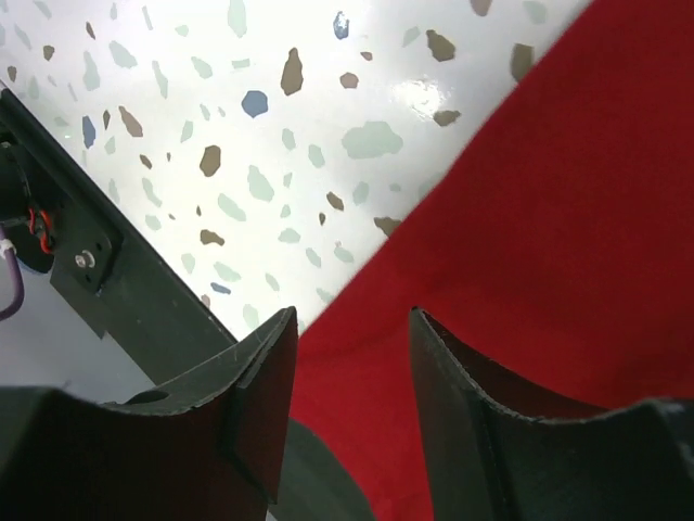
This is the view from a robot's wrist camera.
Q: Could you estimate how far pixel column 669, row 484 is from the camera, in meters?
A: 0.032m
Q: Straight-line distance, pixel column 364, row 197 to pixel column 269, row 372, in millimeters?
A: 111mm
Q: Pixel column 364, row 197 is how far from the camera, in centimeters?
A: 19.4cm
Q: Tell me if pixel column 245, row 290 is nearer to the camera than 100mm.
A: no
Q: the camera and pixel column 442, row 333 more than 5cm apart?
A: yes
